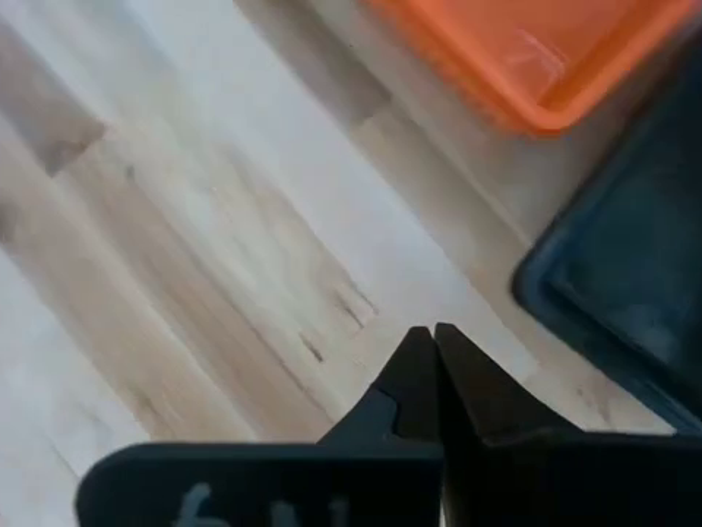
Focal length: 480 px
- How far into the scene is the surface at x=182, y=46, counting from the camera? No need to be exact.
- 25 centimetres
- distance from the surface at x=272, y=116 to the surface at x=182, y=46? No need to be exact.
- 6 centimetres
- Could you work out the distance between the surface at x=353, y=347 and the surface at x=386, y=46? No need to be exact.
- 15 centimetres
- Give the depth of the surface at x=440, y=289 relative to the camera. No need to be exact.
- 23 centimetres
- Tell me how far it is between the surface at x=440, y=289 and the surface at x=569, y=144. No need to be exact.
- 9 centimetres
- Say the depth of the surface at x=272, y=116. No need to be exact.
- 24 centimetres
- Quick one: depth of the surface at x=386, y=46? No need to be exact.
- 23 centimetres
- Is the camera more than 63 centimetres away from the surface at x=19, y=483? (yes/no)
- No
